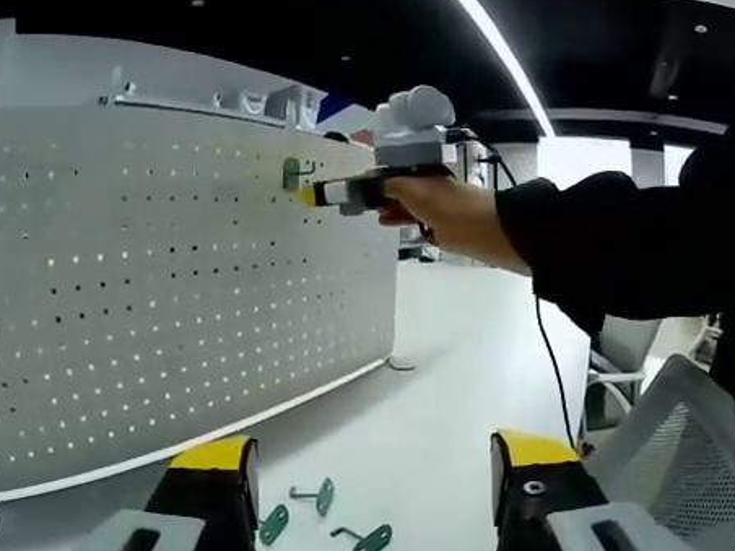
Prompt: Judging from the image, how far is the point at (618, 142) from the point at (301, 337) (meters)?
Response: 6.049

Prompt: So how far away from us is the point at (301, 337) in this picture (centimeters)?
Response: 45.9

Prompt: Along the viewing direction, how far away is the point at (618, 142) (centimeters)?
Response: 420.4

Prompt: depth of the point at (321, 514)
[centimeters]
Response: 25.6

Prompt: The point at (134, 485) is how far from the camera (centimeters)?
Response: 24.4

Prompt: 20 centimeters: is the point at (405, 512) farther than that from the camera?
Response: yes

